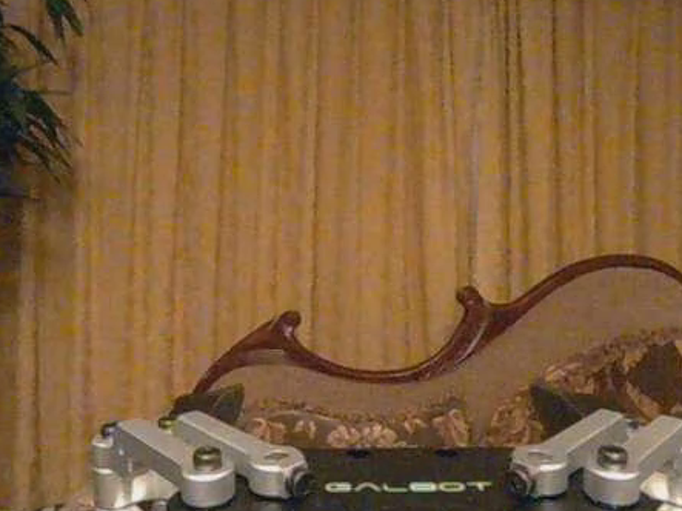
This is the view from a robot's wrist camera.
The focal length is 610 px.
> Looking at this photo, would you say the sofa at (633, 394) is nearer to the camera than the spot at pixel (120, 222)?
yes
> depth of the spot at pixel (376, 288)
Estimated at 243 cm.
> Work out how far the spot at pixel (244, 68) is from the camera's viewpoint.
It's roughly 240 cm from the lens.
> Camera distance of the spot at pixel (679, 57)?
About 250 cm.
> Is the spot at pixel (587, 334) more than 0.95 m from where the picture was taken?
yes
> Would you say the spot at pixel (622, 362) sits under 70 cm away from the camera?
no
